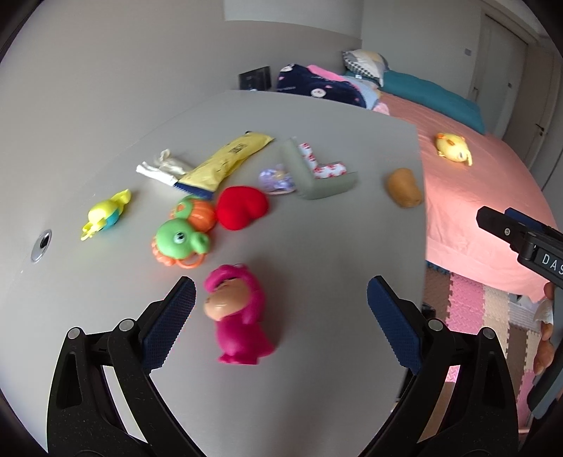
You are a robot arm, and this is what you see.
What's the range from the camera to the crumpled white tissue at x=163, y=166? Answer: 8.9 inches
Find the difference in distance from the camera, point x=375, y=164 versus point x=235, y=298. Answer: 5.7 inches
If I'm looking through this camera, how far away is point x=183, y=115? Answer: 15.9 inches
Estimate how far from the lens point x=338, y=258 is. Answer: 6.9 inches
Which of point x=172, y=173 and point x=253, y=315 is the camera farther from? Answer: Point x=172, y=173
